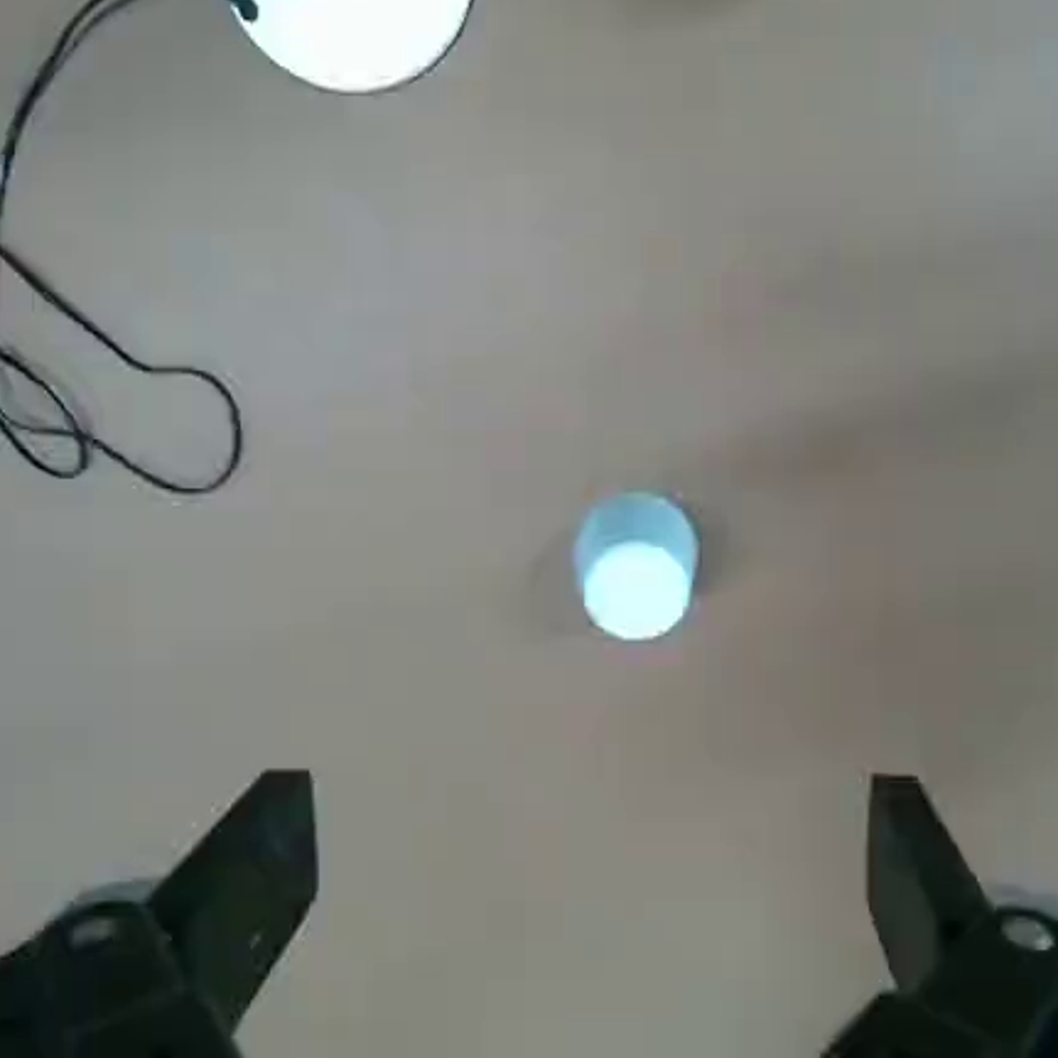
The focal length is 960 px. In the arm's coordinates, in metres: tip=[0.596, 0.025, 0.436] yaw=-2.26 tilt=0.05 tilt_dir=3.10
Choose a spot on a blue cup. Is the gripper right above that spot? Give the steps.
Blue cup: at (637, 563)
Going straight down, the gripper lands at: (622, 444)
Gap right in the picture ≈ 0.008 m
Gap up in the picture ≈ -0.055 m
Picture right, in the arm's axes = (cos(yaw), sin(yaw)) = (cos(-2.26), sin(-2.26)) = (-0.636, -0.772)
Picture up, in the arm's axes = (-sin(yaw), cos(yaw)) = (0.772, -0.636)
Move = gap right * picture right + gap up * picture up = 0.008 * (-0.636, -0.772) + (-0.055) * (0.772, -0.636) = (-0.048, 0.029) m
Goal = tip + move = (0.596, 0.025) + (-0.048, 0.029) = (0.548, 0.054) m
Length of the move = sqrt((-0.048)^2 + 0.029^2) = 0.056 m
Lined up (within 0.02 m)? 0.056 >= 0.02, so no
